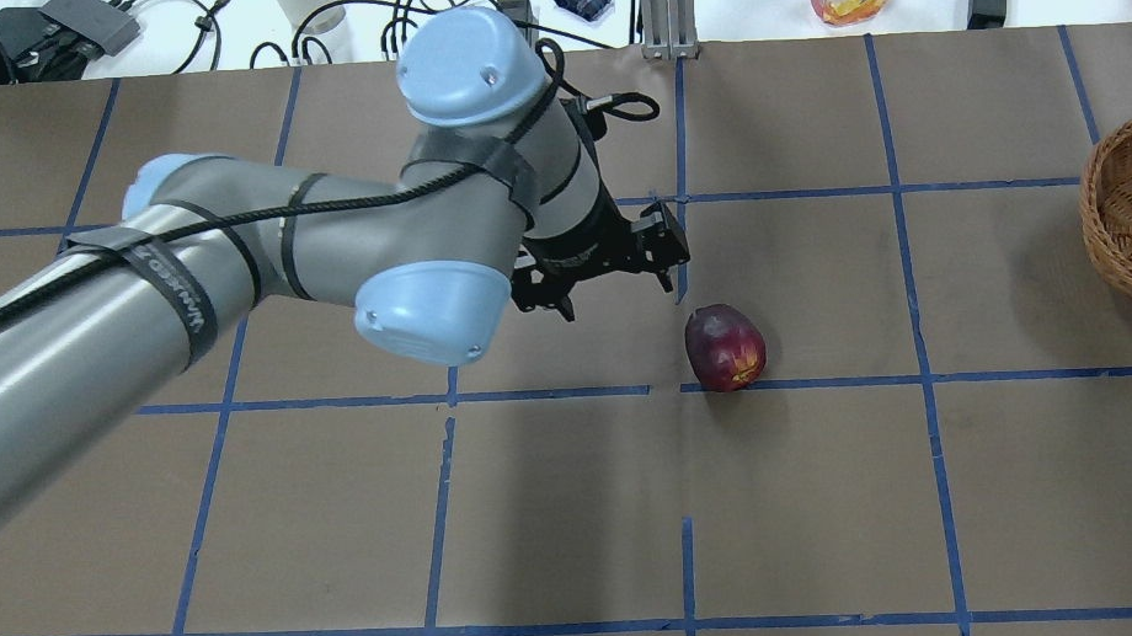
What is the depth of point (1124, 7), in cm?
116.0
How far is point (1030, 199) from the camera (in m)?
0.95
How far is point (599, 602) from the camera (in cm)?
79.7
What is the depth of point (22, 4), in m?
1.27
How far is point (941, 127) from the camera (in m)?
1.00
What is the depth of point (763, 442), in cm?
85.8
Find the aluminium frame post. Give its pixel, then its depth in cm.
(667, 11), 100.1 cm
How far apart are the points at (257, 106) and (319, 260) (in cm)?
75.6
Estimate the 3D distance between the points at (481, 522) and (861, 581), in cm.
36.6
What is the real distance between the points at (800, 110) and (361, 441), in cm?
63.1
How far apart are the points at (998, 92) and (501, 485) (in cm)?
73.6
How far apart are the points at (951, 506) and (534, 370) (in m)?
0.44
